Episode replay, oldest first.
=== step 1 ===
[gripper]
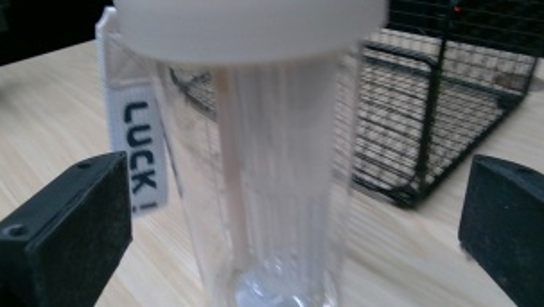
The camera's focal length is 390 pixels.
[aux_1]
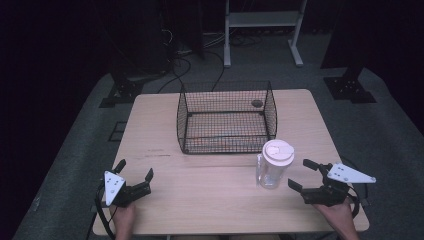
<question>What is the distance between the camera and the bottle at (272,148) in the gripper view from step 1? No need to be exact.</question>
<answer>~130 millimeters</answer>
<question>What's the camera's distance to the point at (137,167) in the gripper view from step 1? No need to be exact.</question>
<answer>~182 millimeters</answer>
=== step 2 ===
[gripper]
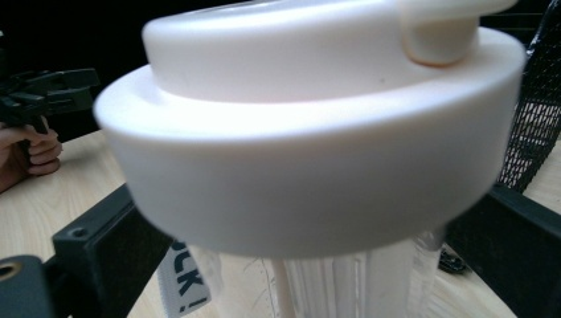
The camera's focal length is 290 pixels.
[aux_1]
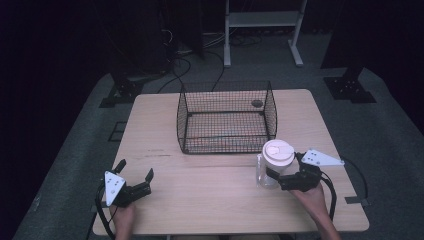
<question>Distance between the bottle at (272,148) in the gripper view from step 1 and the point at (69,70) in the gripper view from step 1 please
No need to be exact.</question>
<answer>~474 millimeters</answer>
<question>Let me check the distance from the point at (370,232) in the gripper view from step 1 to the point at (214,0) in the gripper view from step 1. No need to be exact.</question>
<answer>~194 millimeters</answer>
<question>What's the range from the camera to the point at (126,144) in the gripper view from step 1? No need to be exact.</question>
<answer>~175 millimeters</answer>
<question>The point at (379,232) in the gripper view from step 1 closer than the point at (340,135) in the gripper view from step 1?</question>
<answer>no</answer>
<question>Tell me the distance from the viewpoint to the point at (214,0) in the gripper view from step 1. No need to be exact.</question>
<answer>~92 millimeters</answer>
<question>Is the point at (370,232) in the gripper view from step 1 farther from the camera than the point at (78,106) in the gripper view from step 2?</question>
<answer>no</answer>
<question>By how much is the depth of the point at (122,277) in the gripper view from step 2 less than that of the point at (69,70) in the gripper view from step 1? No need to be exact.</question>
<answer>438 millimeters</answer>
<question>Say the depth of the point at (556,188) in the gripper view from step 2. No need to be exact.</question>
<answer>~248 millimeters</answer>
